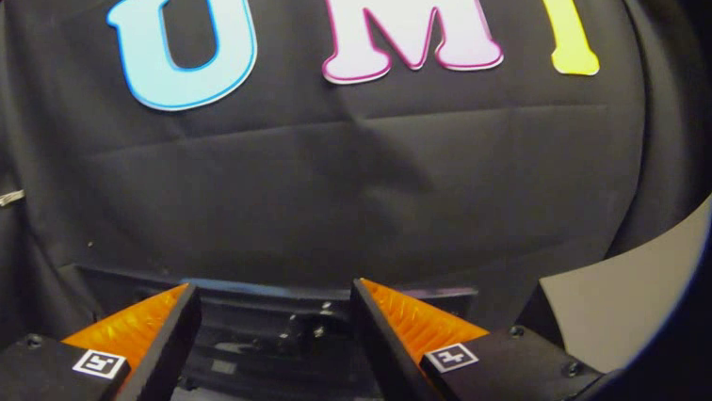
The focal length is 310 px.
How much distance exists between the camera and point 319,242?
2.024ft

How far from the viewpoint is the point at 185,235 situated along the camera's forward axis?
0.595m

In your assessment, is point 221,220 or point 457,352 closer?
point 457,352

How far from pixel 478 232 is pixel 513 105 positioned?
0.300 metres

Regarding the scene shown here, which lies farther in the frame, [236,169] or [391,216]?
[391,216]

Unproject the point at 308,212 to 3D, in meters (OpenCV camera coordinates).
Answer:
(-0.090, 0.026, 0.588)

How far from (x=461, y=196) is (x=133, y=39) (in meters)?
0.746

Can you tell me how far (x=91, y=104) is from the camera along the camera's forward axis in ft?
1.454

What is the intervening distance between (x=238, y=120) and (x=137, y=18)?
33.5 cm

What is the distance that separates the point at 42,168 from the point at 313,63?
755mm

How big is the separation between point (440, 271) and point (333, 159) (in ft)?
1.227

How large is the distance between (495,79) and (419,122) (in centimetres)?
18.9

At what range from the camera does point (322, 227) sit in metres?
0.603

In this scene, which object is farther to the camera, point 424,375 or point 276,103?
point 276,103

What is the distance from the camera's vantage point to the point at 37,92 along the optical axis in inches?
15.59

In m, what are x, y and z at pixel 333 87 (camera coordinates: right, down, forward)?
(-0.031, -0.220, 0.493)

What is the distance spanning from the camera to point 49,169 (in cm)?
48.8

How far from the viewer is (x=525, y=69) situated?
1.630ft

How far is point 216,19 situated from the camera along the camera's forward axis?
416 millimetres

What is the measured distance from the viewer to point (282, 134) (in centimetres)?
52.1

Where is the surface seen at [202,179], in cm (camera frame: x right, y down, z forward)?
(-29.7, -4.3, 54.4)
